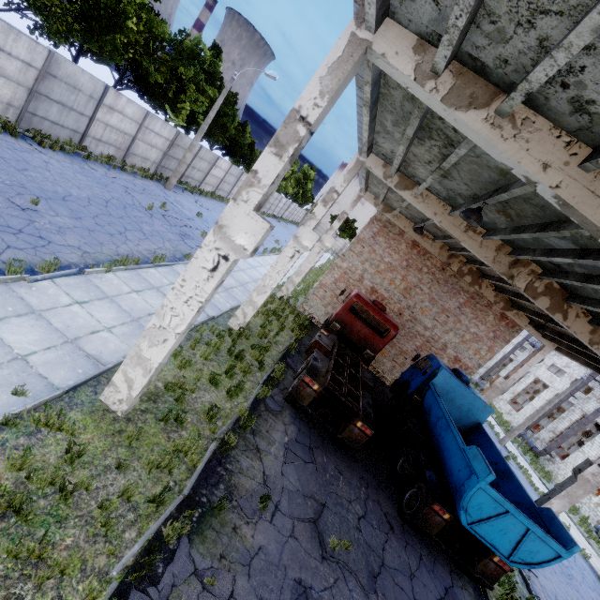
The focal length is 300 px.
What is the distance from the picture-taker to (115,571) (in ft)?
13.4

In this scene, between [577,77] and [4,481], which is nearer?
[577,77]

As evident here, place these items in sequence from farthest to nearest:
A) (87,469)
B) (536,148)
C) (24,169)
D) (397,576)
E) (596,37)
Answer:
(24,169), (397,576), (87,469), (536,148), (596,37)

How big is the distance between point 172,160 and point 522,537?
26936 millimetres

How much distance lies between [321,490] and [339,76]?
8936 mm

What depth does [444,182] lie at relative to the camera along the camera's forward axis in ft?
26.7

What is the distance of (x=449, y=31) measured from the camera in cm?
320

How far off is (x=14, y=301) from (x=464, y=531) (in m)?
12.6

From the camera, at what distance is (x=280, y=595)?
5.34 metres

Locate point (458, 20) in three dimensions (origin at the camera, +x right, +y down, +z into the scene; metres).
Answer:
(1.59, -2.81, 3.01)

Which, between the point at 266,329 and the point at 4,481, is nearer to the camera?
the point at 4,481

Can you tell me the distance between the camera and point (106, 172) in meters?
16.3

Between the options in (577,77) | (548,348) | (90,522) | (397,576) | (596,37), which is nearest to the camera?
(596,37)

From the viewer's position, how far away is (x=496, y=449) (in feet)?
37.0

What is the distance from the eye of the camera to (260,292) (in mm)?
11336

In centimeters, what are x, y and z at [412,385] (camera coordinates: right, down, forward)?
(532, 404, 1413)

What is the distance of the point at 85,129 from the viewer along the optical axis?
15766mm

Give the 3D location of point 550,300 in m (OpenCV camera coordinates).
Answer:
(7.92, 0.01, 9.48)

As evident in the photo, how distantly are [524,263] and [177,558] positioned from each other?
37.5ft

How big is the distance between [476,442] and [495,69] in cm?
1305

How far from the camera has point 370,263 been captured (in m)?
17.9

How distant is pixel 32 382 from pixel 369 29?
7.85 metres

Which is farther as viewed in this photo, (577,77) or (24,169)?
(24,169)
